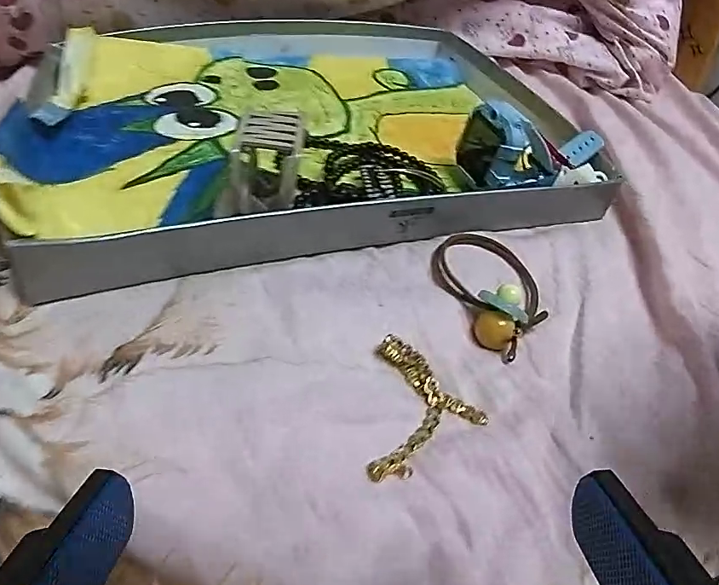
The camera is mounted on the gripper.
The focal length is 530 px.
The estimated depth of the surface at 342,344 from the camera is 21 cm.
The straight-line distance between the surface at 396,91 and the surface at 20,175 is 28 cm.
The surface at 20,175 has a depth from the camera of 21 cm.
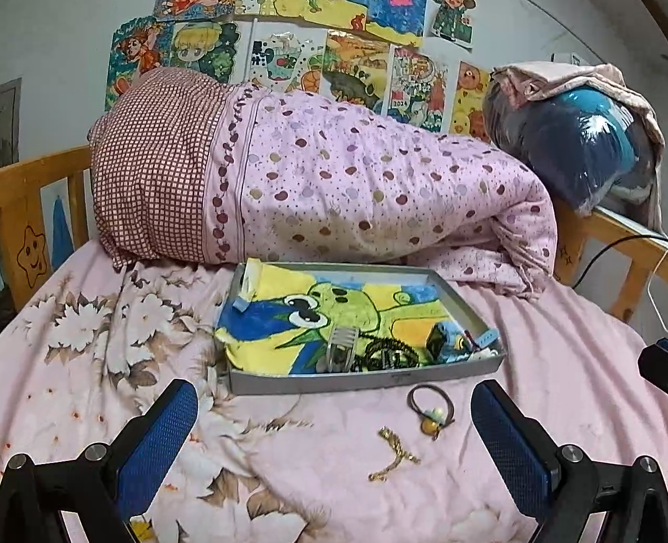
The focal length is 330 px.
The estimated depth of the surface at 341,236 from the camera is 52 cm.
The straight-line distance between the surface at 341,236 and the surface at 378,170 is 13 cm.
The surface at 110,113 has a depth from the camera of 48 cm.
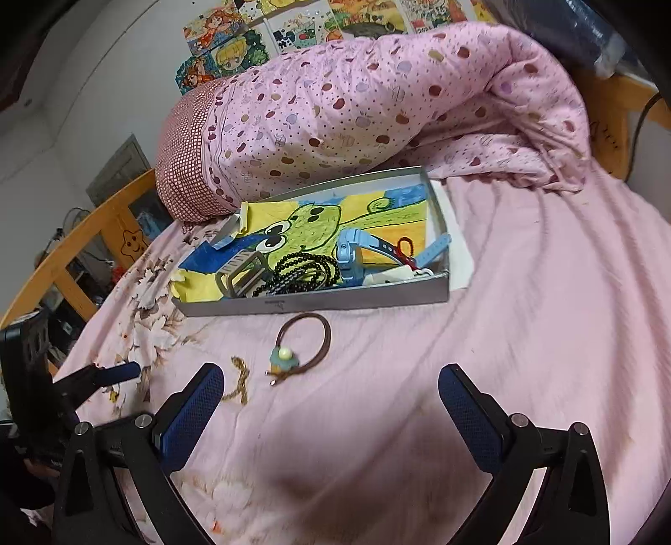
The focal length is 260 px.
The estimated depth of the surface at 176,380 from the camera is 24 cm.
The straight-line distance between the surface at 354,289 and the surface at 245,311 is 13 cm.
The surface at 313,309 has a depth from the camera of 25 cm.
